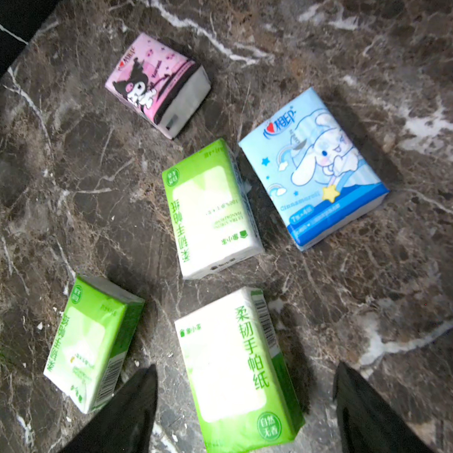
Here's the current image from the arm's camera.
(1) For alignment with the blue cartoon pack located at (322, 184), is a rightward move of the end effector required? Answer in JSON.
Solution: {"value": true}
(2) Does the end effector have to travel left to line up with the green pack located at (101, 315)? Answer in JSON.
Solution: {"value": true}
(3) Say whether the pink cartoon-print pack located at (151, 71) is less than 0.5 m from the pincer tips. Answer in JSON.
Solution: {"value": true}
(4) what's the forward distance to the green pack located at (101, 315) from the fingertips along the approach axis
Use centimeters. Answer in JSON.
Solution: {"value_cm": 7.1}
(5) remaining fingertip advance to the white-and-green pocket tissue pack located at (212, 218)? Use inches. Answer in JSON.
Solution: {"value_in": 3.2}
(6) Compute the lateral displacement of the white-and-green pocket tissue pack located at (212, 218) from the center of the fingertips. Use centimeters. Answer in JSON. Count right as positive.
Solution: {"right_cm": -2.0}
